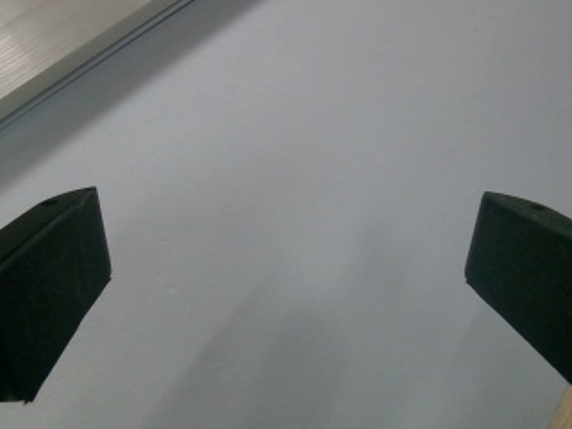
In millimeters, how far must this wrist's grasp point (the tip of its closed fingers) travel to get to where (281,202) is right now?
57

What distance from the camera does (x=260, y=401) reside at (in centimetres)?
12.6

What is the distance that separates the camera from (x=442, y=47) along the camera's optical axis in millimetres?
219

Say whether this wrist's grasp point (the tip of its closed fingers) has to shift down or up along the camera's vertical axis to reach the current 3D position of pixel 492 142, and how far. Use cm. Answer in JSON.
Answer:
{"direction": "up", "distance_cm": 3.5}

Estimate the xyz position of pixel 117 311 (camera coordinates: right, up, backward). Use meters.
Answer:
(-0.065, -0.037, -0.144)

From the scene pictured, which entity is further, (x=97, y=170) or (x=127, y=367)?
(x=97, y=170)

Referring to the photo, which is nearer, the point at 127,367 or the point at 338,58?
the point at 127,367

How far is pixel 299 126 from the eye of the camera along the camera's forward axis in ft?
0.631

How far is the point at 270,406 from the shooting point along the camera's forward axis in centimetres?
12.5

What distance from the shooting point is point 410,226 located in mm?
159

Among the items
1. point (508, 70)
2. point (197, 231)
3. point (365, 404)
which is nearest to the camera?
point (365, 404)

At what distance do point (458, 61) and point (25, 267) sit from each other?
0.722 feet

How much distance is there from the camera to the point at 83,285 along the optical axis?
8.3cm

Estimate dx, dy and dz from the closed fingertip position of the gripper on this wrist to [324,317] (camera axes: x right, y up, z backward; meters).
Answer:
(0.011, -0.035, -0.028)

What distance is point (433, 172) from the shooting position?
0.173m

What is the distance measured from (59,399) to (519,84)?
24.4 cm

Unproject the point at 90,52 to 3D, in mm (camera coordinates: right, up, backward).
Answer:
(-115, 95, -220)

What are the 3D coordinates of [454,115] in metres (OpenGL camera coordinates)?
(0.081, 0.048, -0.191)

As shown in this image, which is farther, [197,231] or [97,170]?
[97,170]

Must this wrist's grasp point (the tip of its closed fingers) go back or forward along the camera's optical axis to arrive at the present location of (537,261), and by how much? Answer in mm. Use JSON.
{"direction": "back", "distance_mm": 36}

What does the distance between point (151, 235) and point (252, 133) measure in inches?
2.76

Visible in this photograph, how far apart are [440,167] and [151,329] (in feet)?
0.453

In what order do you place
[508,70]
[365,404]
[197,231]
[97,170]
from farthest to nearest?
1. [508,70]
2. [97,170]
3. [197,231]
4. [365,404]

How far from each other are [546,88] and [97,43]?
243 millimetres

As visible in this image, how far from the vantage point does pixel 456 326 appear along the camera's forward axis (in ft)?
0.449

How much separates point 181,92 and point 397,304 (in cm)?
15.6

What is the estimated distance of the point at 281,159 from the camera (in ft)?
0.595
